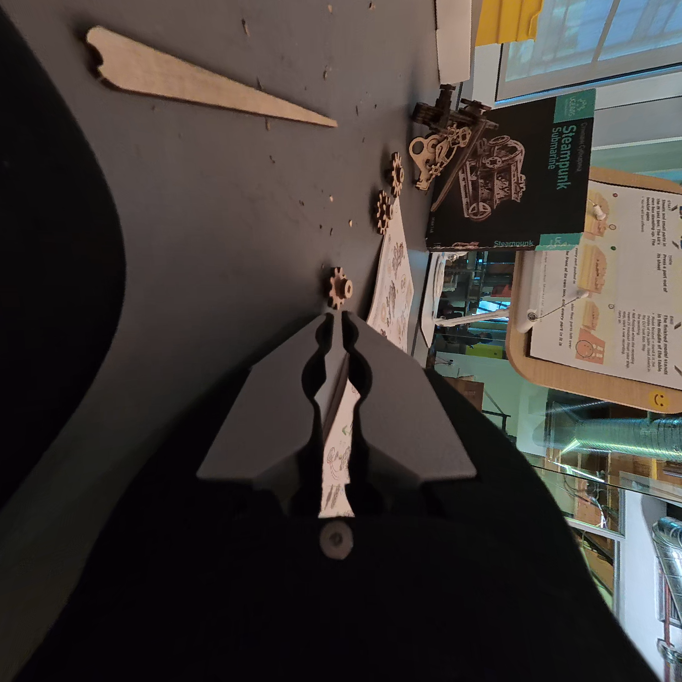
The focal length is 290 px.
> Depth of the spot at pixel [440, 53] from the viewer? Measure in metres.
0.317 m
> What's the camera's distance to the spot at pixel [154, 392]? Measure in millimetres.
75 mm
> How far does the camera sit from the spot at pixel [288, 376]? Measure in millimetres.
93 mm
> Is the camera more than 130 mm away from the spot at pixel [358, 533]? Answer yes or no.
no
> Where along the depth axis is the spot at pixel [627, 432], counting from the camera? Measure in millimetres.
3652 mm
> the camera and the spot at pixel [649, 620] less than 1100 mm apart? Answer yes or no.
no
